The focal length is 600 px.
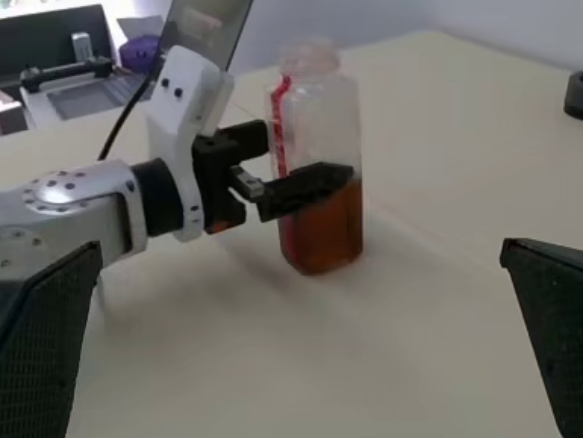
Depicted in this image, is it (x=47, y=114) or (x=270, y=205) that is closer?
(x=270, y=205)

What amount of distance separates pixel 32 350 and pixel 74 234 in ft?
0.82

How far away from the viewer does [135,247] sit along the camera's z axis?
0.34 meters

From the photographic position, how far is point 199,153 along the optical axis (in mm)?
344

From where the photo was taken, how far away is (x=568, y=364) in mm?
86

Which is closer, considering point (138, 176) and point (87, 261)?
point (87, 261)

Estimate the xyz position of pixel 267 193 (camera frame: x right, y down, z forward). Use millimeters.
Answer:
(-15, -15, 356)

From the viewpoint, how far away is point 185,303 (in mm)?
385

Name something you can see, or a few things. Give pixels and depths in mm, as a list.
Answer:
- drink (321, 228): 396 mm

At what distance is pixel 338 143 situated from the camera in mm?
375

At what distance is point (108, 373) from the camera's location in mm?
338

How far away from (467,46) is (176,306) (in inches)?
22.18

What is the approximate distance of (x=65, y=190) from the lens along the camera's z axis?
31.2 cm

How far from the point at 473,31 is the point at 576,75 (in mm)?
231

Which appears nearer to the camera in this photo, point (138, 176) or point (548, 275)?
point (548, 275)

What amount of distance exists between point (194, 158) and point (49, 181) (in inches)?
3.23

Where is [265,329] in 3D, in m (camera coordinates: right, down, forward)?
(-0.016, 0.067, 0.366)

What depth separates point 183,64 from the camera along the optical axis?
320 millimetres
